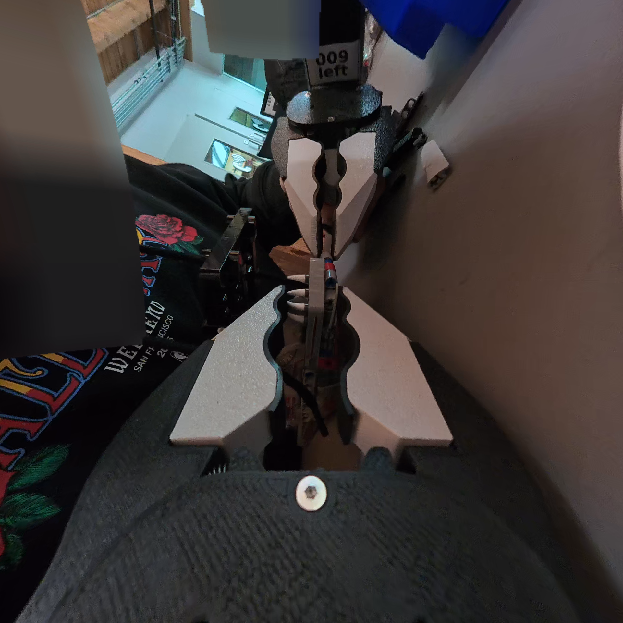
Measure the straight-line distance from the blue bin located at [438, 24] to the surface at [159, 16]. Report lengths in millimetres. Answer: 5732
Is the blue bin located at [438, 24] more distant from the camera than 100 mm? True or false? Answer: true
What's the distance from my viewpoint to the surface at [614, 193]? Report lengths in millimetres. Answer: 72
